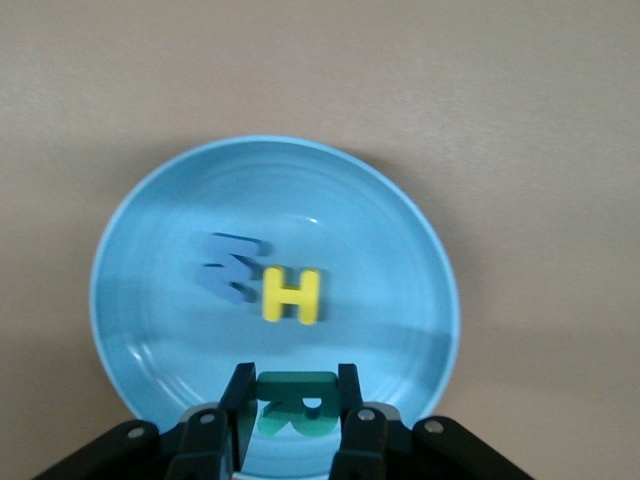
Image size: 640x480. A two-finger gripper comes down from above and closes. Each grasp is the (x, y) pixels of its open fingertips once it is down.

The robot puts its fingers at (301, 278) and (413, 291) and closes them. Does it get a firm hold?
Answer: No

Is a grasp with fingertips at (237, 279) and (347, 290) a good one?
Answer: Yes

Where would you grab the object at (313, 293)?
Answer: [[246, 290], [338, 294]]

